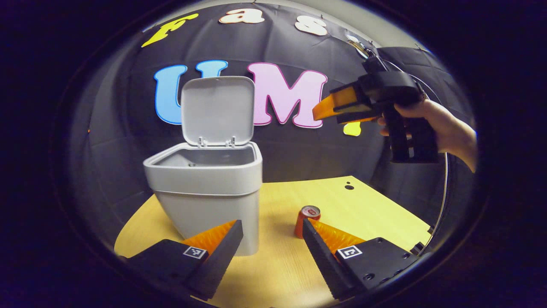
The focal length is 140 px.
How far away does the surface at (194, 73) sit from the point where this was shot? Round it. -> The picture puts the surface at (194, 73) at a depth of 37 cm.
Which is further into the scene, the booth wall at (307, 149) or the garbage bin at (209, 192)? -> Comparing how far the booth wall at (307, 149) and the garbage bin at (209, 192) are from the camera, the farther is the booth wall.
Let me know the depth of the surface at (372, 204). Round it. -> From the viewpoint of this photo, the surface at (372, 204) is 51 cm away.
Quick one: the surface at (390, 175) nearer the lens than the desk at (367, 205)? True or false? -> false
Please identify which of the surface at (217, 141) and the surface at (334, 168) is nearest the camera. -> Looking at the surface at (217, 141) and the surface at (334, 168), what sits nearer the lens is the surface at (217, 141).
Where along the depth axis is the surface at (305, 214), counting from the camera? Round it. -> The z-distance from the camera to the surface at (305, 214) is 32 cm.
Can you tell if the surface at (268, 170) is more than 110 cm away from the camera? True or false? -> false
